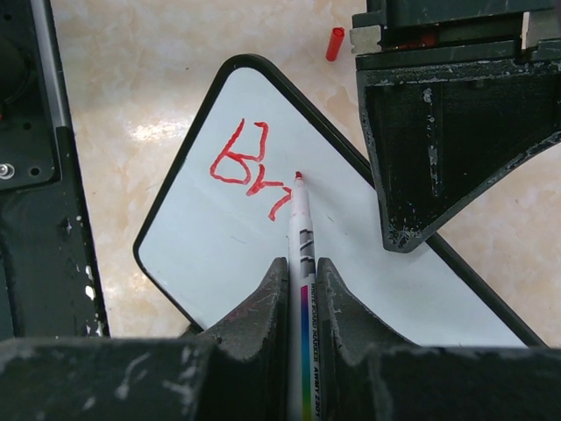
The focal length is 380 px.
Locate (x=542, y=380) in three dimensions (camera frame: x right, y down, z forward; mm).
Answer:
(23, 15, 30)

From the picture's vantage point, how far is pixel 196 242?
0.26 metres

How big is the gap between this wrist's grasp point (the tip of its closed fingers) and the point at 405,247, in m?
0.05

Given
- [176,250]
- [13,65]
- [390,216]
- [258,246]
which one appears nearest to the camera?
[390,216]

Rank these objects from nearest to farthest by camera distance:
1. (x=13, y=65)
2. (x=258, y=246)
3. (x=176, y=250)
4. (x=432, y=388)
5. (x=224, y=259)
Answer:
(x=432, y=388) < (x=258, y=246) < (x=224, y=259) < (x=176, y=250) < (x=13, y=65)

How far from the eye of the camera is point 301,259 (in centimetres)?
13.2

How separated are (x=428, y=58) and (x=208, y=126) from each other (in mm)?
129

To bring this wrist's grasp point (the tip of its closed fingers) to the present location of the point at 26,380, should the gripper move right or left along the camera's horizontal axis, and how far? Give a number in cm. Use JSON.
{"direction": "left", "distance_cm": 3.2}

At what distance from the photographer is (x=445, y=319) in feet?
0.58

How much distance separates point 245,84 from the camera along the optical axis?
18.3cm

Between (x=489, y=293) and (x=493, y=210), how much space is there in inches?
9.20

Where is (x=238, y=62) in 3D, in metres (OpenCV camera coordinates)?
(-0.019, -0.069, 0.180)

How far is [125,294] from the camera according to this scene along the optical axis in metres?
0.33

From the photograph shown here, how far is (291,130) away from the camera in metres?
0.18

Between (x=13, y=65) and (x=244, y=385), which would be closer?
(x=244, y=385)

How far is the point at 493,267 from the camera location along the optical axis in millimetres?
350

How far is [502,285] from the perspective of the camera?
348 mm

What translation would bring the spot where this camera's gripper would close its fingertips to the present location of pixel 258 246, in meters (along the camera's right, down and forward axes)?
(-0.023, 0.000, 0.080)

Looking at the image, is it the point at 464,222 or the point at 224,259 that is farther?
the point at 464,222

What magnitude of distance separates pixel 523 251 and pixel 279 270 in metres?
0.34

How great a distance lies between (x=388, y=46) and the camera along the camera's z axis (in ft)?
0.38

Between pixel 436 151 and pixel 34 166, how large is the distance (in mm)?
333

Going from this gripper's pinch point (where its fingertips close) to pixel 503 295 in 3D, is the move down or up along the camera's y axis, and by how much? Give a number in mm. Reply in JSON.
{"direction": "down", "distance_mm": 61}

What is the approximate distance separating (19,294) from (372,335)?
0.34 meters

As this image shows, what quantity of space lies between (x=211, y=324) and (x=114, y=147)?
0.18 m

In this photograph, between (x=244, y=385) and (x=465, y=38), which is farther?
(x=465, y=38)

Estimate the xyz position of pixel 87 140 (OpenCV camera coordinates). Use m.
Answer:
(-0.170, -0.062, 0.352)
